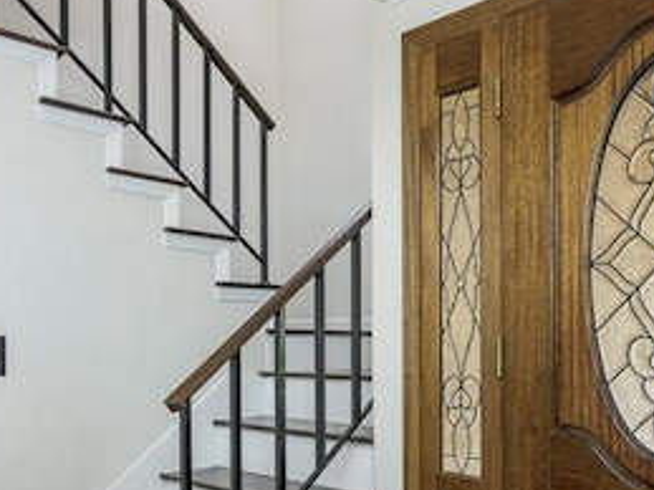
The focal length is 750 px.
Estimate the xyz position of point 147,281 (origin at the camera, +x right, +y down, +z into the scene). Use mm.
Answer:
(-722, 159, 3043)

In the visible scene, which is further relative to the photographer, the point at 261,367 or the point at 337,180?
the point at 337,180

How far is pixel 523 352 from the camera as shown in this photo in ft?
7.04

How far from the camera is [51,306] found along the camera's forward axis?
275cm

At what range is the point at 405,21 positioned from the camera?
104 inches

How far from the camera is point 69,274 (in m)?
2.81

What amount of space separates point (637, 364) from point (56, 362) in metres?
1.97

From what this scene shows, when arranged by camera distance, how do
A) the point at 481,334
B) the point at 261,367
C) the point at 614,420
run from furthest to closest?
the point at 261,367
the point at 481,334
the point at 614,420

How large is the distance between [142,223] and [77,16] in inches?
50.5

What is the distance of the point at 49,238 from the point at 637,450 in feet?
6.84

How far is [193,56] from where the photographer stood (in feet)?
13.7

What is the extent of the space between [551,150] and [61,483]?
2043 mm

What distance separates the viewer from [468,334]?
2341mm

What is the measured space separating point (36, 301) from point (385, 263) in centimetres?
126

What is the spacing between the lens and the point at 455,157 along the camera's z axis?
2.45 metres

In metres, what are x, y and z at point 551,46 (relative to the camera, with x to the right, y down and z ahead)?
(0.62, -0.54, 2.18)

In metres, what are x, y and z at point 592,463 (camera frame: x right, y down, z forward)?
(0.71, 0.59, 1.95)

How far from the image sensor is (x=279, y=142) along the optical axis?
14.4 feet

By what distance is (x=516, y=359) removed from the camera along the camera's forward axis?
2165mm

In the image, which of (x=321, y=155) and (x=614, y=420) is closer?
(x=614, y=420)

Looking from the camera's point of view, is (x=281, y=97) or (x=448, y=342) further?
(x=281, y=97)

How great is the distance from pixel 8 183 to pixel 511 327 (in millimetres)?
1783

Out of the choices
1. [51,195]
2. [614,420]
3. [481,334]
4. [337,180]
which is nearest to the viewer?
[614,420]
